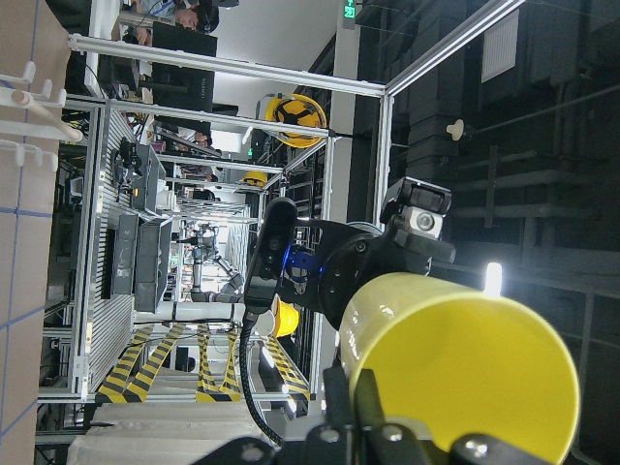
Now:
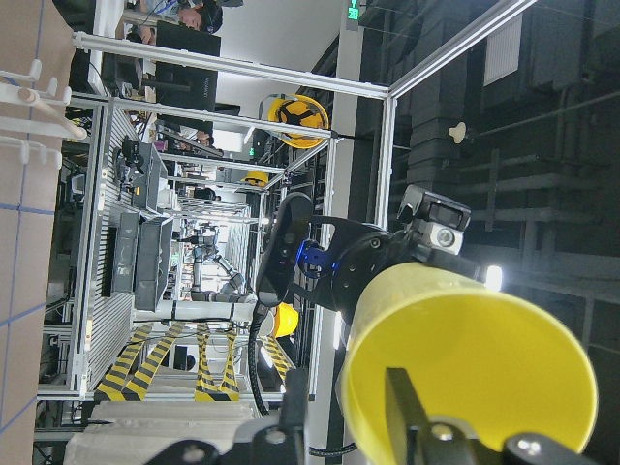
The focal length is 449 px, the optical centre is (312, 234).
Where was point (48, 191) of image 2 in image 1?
[45, 193]
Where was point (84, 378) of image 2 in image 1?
[85, 380]
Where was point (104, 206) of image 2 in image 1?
[102, 208]
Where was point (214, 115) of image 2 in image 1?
[211, 116]
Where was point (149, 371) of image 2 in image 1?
[150, 373]
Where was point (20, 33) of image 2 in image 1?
[15, 36]
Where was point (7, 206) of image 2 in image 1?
[4, 209]
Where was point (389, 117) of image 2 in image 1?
[386, 115]
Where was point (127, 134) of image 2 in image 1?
[124, 135]
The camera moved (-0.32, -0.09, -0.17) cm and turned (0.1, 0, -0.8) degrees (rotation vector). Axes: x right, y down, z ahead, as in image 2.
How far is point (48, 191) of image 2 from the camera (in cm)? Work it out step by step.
Same point in image 1: (45, 193)
Lens distortion: small
Corrected for the turn = (45, 193) rotated by (-0.1, 0, 0.8) degrees = (46, 190)
Parallax in x = 46 - 48 = -2 px, too small to triangulate
Depth by eye ≈ 112.9 cm
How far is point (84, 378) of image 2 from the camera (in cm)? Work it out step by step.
Same point in image 1: (85, 380)
Lens distortion: small
Corrected for the turn = (85, 380) rotated by (-0.1, 0, 0.8) degrees = (83, 378)
Parallax in x = 83 - 84 = -1 px, too small to triangulate
Depth by eye ≈ 173.3 cm
